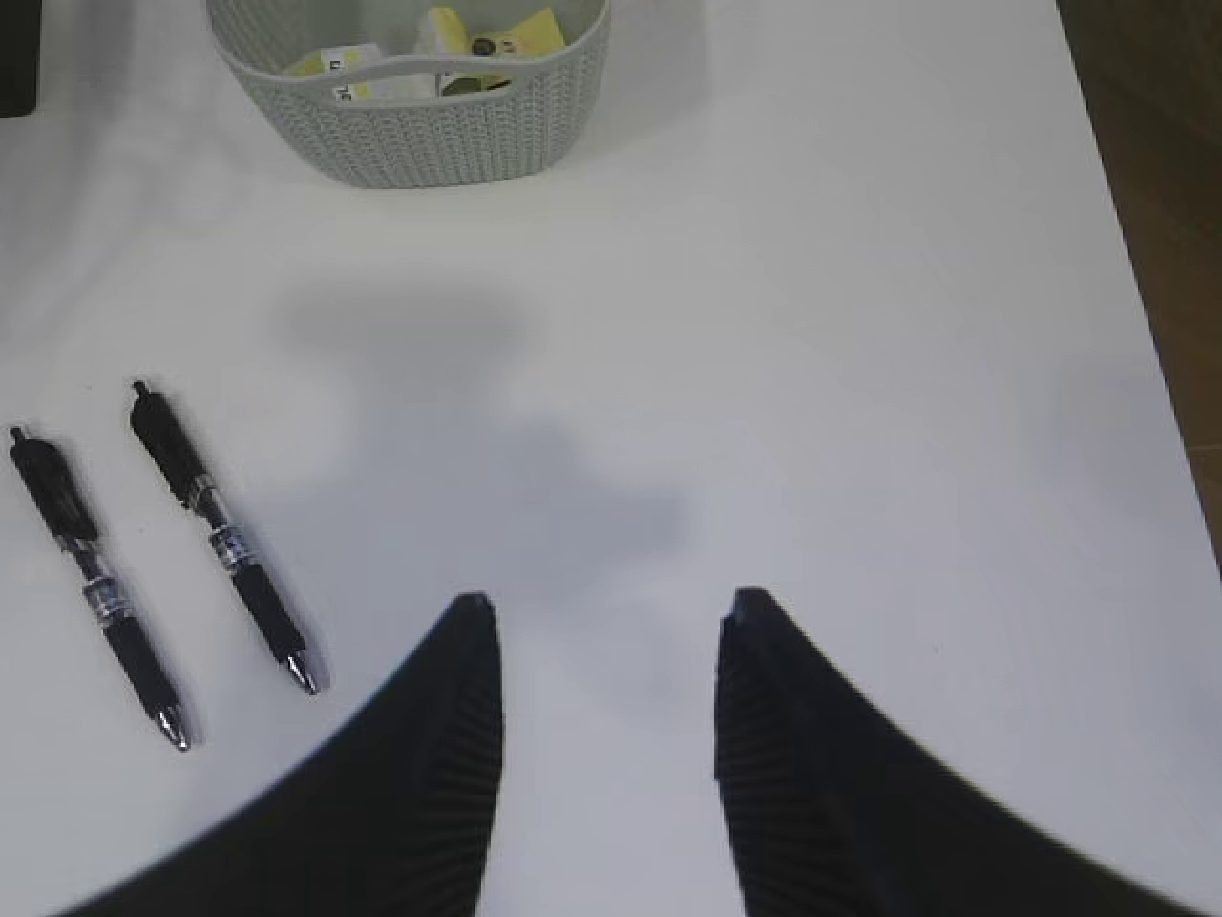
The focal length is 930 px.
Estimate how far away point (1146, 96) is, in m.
1.298
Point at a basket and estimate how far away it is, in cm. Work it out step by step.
Position in the image: (506, 132)
Endpoints: (247, 93), (596, 93)
Size in pixels = 596 - 247 = 349 px
Physical size ≈ 13.2 cm
Depth = focal length * physical size / size in pixels = 930 * 13.2 / 349 = 35.2 cm
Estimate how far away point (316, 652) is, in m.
0.357
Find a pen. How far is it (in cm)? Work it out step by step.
Position in the image: (41, 463)
Endpoints: (26, 434), (189, 746)
Size in pixels = sqrt((189 - 26)^2 + (746 - 434)^2) = 352 px
Physical size ≈ 14.1 cm
Depth = focal length * physical size / size in pixels = 930 * 14.1 / 352 = 37.3 cm
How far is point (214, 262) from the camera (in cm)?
40.9
